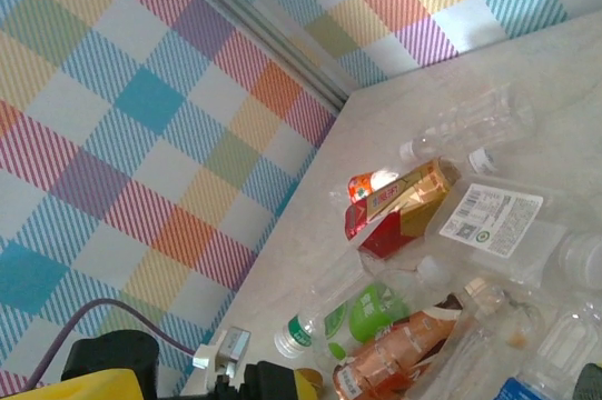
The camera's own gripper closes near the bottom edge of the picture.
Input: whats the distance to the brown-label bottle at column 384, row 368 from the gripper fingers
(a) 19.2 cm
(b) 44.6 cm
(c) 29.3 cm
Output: (c)
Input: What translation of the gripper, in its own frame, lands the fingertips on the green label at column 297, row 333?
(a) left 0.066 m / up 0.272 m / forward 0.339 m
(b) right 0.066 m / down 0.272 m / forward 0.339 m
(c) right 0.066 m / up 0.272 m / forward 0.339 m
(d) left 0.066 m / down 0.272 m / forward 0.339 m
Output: (d)
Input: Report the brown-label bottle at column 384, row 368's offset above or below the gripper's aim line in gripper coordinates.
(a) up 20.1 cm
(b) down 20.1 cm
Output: (b)
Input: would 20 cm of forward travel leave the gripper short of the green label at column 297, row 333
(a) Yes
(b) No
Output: (a)
